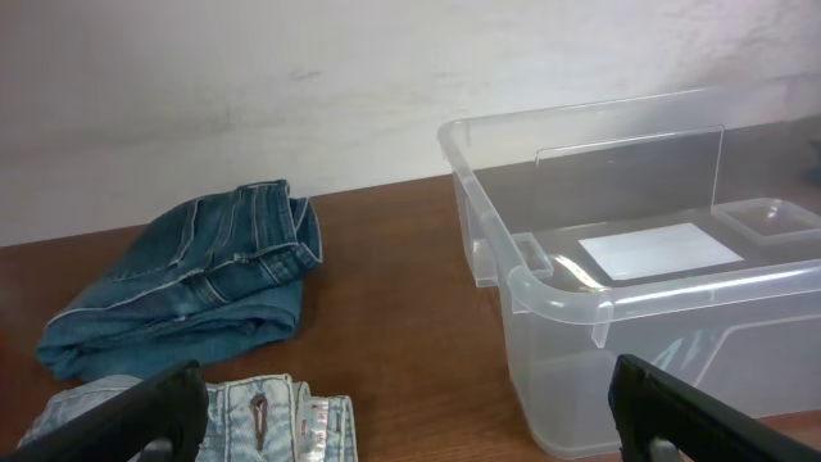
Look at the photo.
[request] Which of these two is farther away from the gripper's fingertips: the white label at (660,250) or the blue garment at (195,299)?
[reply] the white label
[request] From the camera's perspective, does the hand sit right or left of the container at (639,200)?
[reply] left
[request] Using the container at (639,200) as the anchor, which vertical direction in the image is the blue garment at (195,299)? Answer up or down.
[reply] down
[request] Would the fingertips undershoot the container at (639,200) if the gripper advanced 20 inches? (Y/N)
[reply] N
